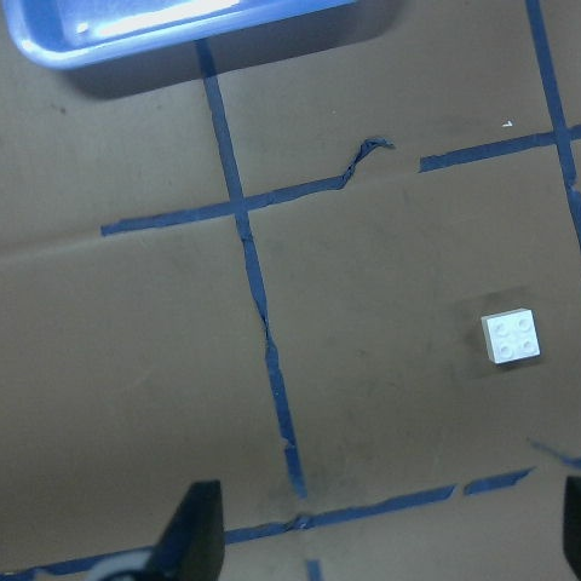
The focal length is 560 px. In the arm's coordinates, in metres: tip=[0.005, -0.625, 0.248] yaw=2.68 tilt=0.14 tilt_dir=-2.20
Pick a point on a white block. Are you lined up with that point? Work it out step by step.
White block: at (511, 335)
Going straight down, the gripper lands at: (358, 380)
Gap right in the picture: about 0.106 m
Gap up in the picture: about 0.030 m
Picture right, in the arm's axes = (cos(yaw), sin(yaw)) = (cos(2.68), sin(2.68)) = (-0.895, 0.445)
Picture up, in the arm's axes = (-sin(yaw), cos(yaw)) = (-0.445, -0.895)
Move = gap right * picture right + gap up * picture up = 0.106 * (-0.895, 0.445) + 0.030 * (-0.445, -0.895) = (-0.108, 0.020) m
Target = tip + move = (0.005, -0.625) + (-0.108, 0.020) = (-0.103, -0.605) m
Distance to move = sqrt((-0.108)^2 + 0.020^2) = 0.110 m
Lined up (within 0.02 m)? 0.110 >= 0.02, so no
